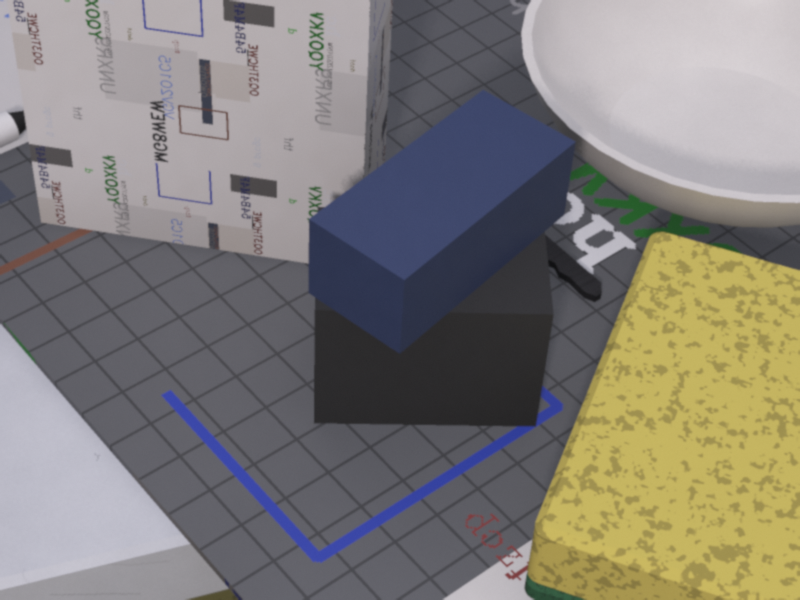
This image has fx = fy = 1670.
Input: What's the distance to the block at (438, 219) from the camera position?
Output: 390mm
Input: In this picture, how far from the camera is point (537, 254)?
Output: 419mm
Input: Could you tell me how far apart point (520, 353) and the block at (438, 219) really are?
Output: 46mm
Input: Roughly how far is point (151, 40) from point (625, 542) in the actual scene?
Output: 173mm
Input: How far is point (566, 449) from me, looking through this camera?
Output: 397mm
Input: how far apart point (537, 254) and point (519, 184)
Output: 26mm
